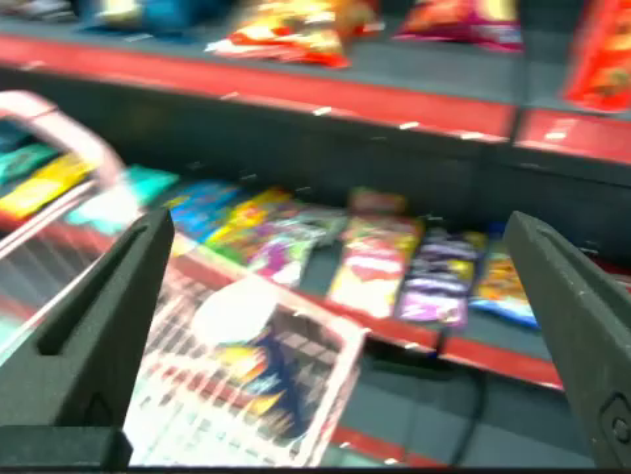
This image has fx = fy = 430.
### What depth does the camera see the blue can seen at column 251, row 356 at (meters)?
0.402 m

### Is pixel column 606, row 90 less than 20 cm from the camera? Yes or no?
No

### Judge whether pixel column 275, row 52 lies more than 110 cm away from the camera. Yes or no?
No

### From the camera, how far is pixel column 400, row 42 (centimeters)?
62.5 cm

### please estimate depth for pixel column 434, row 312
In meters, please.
0.746 m

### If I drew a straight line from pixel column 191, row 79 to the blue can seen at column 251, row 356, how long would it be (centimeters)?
38.7 cm

